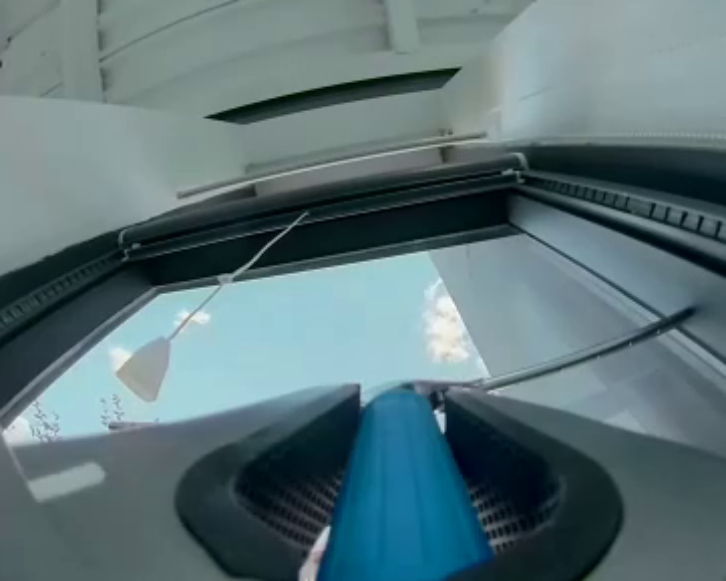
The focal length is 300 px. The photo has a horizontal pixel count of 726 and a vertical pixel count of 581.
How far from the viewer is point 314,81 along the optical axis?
103.3 cm

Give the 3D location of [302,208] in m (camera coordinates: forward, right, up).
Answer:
(0.422, -0.088, 0.116)

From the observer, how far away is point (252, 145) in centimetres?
106.0

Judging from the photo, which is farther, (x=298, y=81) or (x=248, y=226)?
(x=298, y=81)

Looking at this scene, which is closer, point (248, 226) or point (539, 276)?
point (539, 276)

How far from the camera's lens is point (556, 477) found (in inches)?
2.13

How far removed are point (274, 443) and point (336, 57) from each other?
1536 mm

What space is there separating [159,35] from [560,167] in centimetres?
189.2

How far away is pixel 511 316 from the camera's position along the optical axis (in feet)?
1.052

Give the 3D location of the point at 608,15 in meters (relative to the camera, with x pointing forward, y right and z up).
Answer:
(0.177, 0.257, 0.287)

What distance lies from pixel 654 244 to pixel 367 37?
147.4 cm

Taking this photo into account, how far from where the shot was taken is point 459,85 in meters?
0.739

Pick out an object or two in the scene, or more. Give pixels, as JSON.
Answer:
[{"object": "blue handle", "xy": [399, 509]}, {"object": "blade", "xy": [580, 360]}, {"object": "tassel", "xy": [141, 368]}]

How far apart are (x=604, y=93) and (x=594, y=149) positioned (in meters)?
0.070

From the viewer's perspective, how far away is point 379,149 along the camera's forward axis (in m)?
0.611

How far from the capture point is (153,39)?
1102 mm

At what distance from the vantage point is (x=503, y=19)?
3.323 feet
